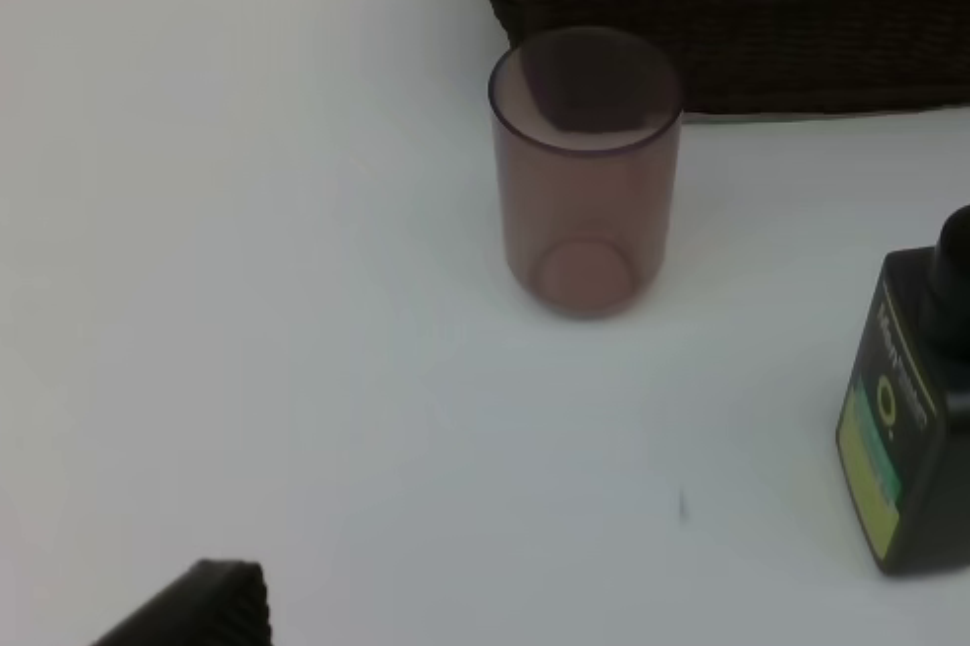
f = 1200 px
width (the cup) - 2.5 in
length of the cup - 4.3 in
